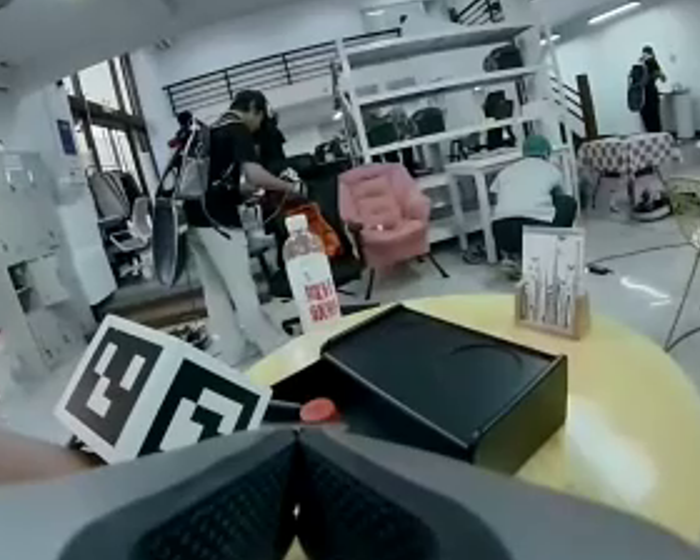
> What depth would a depth sensor at the camera report for the box at pixel (456, 381)?
[A] 0.6 m
[B] 0.4 m
B
> Camera distance of point (353, 296)?
[A] 2.6 m
[B] 5.5 m
A
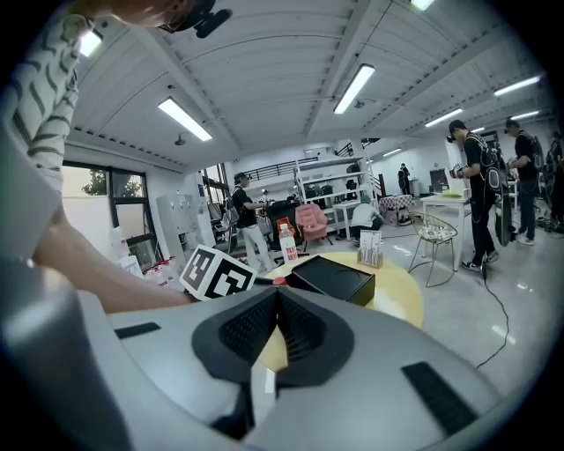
> What depth would a depth sensor at the camera report for the box at pixel (336, 277)?
[A] 0.5 m
[B] 1.1 m
[C] 0.4 m
[D] 0.8 m
C
> Camera distance of point (211, 115)?
[A] 0.8 m
[B] 3.4 m
[C] 1.6 m
C
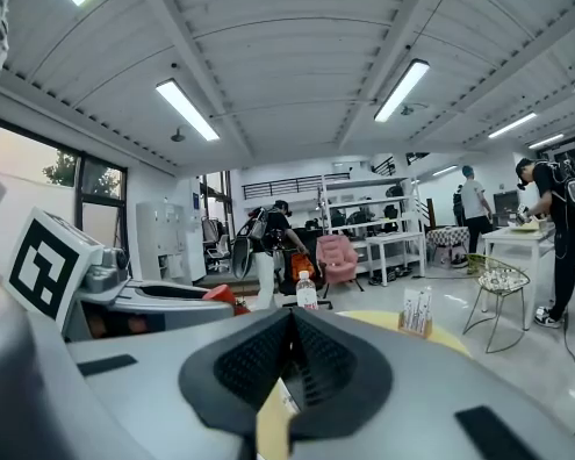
> What depth would a depth sensor at the camera report for point (432, 84)?
[A] 0.3 m
[B] 0.7 m
[C] 0.2 m
[D] 1.6 m
D
> Camera distance of point (280, 81)?
[A] 1.7 m
[B] 1.1 m
A
